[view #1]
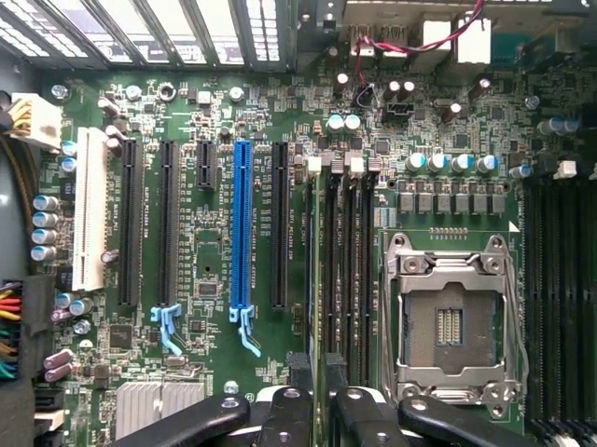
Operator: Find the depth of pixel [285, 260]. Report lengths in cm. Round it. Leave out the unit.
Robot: 20
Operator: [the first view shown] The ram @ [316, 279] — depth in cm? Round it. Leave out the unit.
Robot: 18
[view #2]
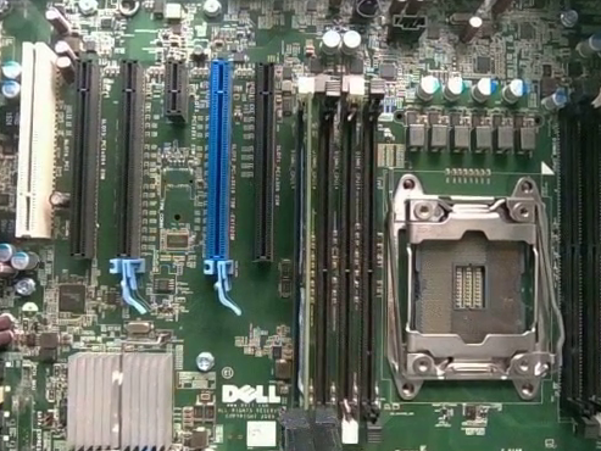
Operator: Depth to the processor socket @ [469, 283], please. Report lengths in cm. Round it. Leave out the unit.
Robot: 22
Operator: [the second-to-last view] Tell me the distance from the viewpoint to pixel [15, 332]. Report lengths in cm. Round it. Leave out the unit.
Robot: 18
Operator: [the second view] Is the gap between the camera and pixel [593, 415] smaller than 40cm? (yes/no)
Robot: yes
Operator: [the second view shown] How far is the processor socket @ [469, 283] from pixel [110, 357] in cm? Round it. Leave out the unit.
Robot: 17
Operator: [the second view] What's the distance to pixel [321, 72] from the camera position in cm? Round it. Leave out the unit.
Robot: 23
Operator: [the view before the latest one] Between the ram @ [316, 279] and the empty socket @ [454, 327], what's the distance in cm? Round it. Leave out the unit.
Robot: 9
